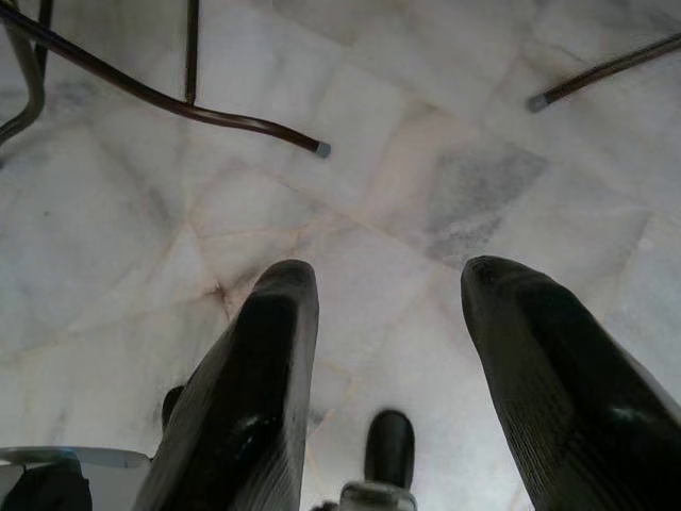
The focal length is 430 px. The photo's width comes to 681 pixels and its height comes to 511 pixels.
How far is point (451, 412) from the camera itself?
64.7 cm

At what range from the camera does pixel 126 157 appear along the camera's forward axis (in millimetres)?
826

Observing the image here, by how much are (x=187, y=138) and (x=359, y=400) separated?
0.566 meters

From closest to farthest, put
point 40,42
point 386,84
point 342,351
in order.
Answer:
1. point 40,42
2. point 342,351
3. point 386,84

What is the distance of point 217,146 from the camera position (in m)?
0.801

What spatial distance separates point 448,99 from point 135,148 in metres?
0.602

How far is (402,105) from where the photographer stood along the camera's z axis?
0.799 metres

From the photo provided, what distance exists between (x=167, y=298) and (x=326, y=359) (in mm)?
289

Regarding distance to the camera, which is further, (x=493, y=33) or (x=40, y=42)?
(x=493, y=33)

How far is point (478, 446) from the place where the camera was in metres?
0.632

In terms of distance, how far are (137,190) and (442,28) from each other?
2.195 ft

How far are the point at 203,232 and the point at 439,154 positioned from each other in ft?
1.432

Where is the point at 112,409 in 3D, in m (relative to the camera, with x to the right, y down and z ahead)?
(-0.370, 0.252, 0.692)

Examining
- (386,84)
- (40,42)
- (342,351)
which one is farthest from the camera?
(386,84)

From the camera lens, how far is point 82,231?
0.795 m

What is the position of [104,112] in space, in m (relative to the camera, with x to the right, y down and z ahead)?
(-0.474, -0.282, 0.857)

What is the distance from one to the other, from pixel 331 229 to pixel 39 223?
565 mm

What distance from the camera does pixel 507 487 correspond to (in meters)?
0.616

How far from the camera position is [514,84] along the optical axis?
0.803 metres

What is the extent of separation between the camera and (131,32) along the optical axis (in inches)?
34.85

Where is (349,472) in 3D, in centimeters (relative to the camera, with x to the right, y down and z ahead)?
(1.2, 32.5, 63.9)

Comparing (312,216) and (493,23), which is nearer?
(312,216)

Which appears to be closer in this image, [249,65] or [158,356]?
[158,356]
